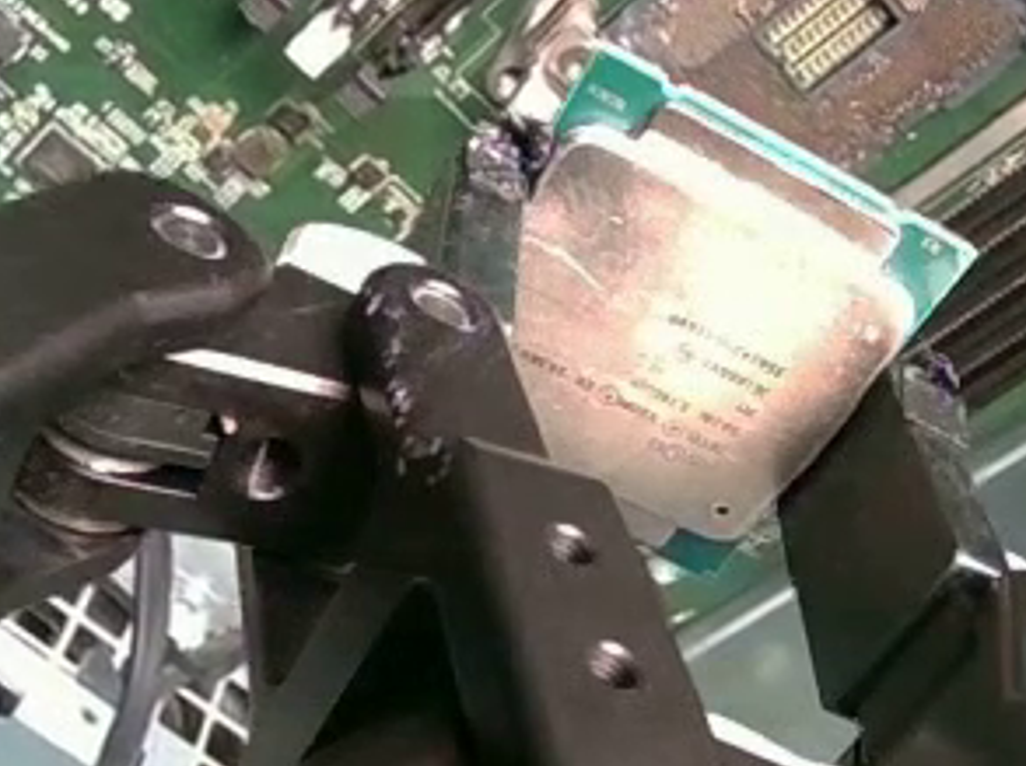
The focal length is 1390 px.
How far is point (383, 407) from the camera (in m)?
0.108
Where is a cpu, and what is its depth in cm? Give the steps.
Position in the image: (702, 358)
Endpoints: (522, 224), (849, 414)
Apparent size = √((849 - 522)² + (414 - 224)²) = 378 px
Physical size ≈ 4.0 cm
Depth = focal length · physical size / apparent size = 1390 · 4.0 / 378 = 14.7 cm
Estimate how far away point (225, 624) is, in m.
0.334
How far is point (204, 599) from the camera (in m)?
0.331
